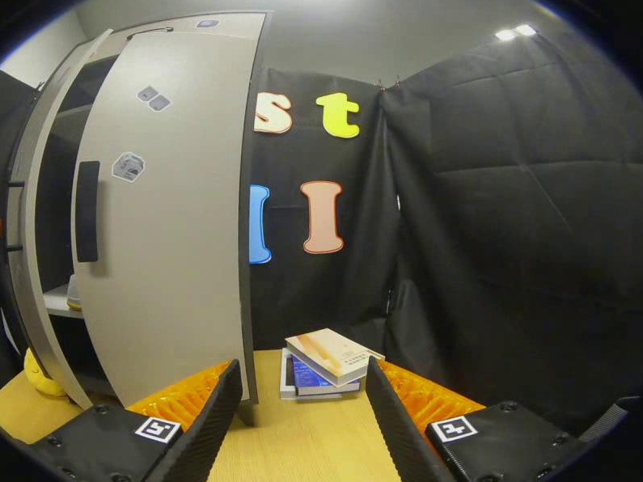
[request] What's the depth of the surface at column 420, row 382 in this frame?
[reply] It's 0.104 m away.
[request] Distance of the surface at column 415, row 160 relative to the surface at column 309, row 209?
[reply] 0.463 m or so.
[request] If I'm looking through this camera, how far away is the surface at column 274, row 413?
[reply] About 0.485 m.
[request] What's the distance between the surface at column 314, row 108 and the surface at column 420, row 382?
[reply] The distance is about 1.154 m.
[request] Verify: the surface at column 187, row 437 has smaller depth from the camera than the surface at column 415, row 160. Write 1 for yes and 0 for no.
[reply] 1
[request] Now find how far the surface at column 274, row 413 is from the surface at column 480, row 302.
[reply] Best guess: 0.648 m.
